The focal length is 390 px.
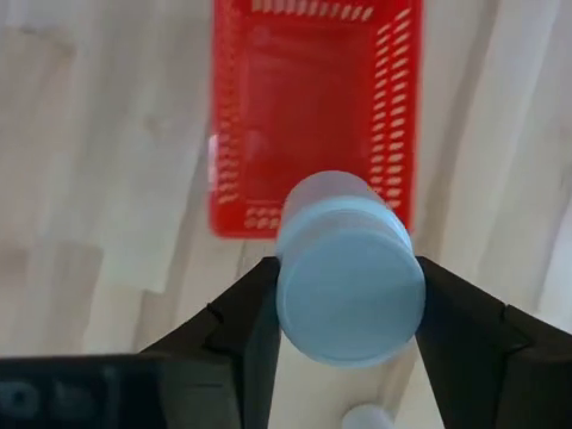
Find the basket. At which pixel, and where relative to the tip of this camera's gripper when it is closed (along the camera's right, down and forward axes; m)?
[314, 119], offset (0.000, -0.082, 0.155)

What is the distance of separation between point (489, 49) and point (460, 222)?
0.416 ft

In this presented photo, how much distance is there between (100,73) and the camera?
0.255 metres

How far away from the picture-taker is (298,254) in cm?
8.8

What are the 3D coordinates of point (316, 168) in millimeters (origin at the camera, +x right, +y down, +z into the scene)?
(21, -32, 267)

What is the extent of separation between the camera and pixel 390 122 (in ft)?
0.778

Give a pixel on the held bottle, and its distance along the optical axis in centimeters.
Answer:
(348, 268), 8.7 centimeters

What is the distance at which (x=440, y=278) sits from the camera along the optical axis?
0.288ft

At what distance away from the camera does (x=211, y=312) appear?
0.243ft

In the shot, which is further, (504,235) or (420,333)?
(504,235)

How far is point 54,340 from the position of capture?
274 millimetres

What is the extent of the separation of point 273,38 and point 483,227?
0.205 m

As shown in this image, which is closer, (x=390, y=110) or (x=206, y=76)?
(x=390, y=110)

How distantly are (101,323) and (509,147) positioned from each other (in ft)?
1.040

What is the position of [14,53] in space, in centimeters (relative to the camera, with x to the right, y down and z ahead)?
(-16.7, -10.0, 25.1)

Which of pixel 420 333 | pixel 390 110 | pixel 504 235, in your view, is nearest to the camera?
pixel 420 333

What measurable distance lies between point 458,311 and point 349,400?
0.823 ft

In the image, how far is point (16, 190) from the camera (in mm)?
261

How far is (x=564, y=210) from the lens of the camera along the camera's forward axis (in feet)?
0.939
